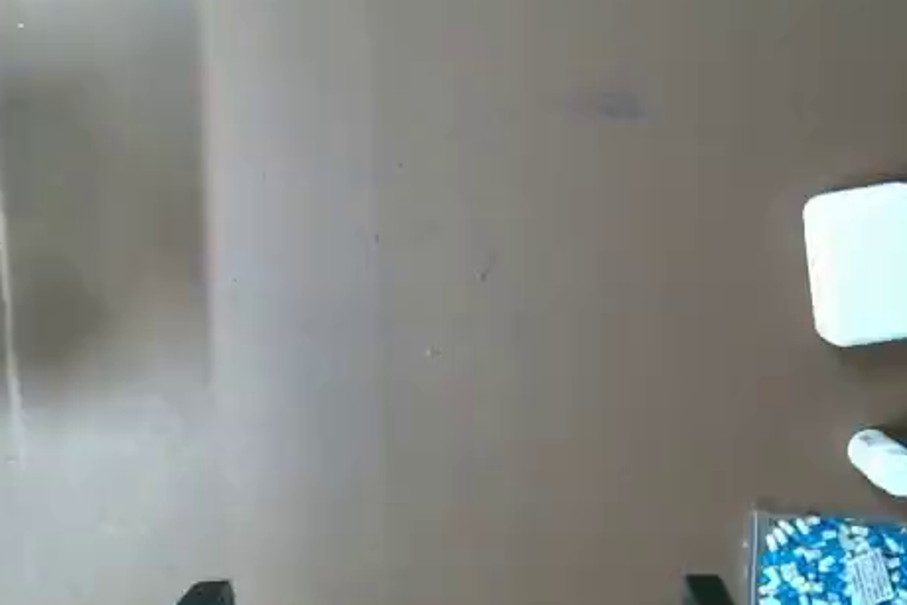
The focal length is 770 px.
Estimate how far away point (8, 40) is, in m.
0.560
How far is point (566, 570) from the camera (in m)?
0.597
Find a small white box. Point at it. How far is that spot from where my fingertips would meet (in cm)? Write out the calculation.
Where the fingertips would meet: at (465, 584), depth ≈ 15.6 cm
Small white box: at (870, 263), depth ≈ 51.8 cm
Forward = object depth − fingertip depth = 51.8 − 15.6 = 36.2 cm
Right of the fingertips ≈ 25.6 cm
Down from the fingertips ≈ -9.1 cm
Straight-line distance = √(forward² + right² + down²) = √(36.2² + 25.6² + (-9.1)²) = 45.3 cm
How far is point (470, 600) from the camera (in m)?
0.605
